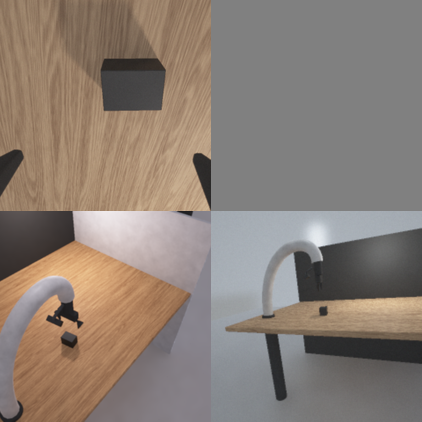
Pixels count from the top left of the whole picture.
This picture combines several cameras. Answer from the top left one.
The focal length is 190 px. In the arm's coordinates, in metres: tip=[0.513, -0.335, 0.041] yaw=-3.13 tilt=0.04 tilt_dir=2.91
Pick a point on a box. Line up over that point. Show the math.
Box: at (132, 84)
Spot straight below the gripper: (114, 85)
Error right in the image ~ 0.019 m
Error up in the image ~ 0.001 m
Image right, in the arm's axes = (cos(yaw), sin(yaw)) = (cos(-3.13), sin(-3.13)) = (-1.000, -0.012)
Image up, in the arm's axes = (-sin(yaw), cos(yaw)) = (0.012, -1.000)
Move = error right * image right + error up * image up = 0.019 * (-1.000, -0.012) + 0.001 * (0.012, -1.000) = (-0.019, -0.001) m
New position = tip + move = (0.513, -0.335) + (-0.019, -0.001) = (0.494, -0.336) m
Length of the move = sqrt((-0.019)**2 + (-0.001)**2) = 0.019 m
Already lined up (within 0.02 m)? 0.019 < 0.02, so yes
